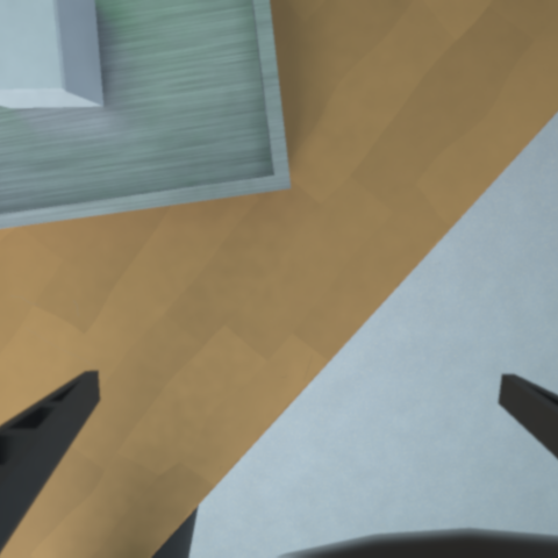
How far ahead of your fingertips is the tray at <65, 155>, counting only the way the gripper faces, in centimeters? 10 centimeters.
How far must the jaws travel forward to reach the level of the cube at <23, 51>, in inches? I'd say 2 inches.
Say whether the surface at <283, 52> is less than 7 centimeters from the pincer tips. no
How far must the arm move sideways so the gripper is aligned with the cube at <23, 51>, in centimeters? It's 9 centimeters to the left.
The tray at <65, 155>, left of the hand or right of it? Left.
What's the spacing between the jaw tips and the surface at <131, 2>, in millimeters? The surface at <131, 2> is 171 millimeters away.
